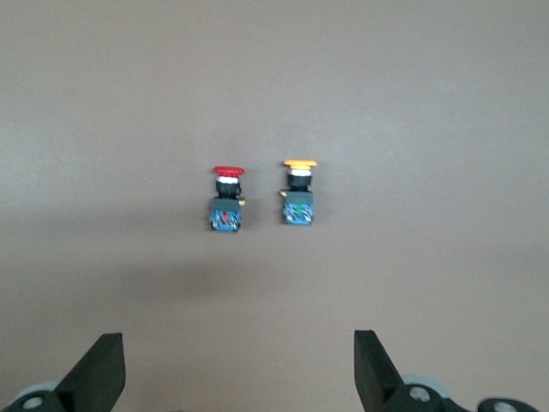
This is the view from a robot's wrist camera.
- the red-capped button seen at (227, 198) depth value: 46.3 centimetres
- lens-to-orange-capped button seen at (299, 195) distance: 45.6 centimetres
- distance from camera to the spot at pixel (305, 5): 46.5 centimetres
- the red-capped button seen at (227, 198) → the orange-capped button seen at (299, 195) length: 8.5 centimetres
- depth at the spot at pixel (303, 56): 46.9 centimetres
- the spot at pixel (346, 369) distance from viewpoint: 50.0 centimetres
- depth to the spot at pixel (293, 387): 50.2 centimetres
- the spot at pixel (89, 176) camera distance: 48.1 centimetres
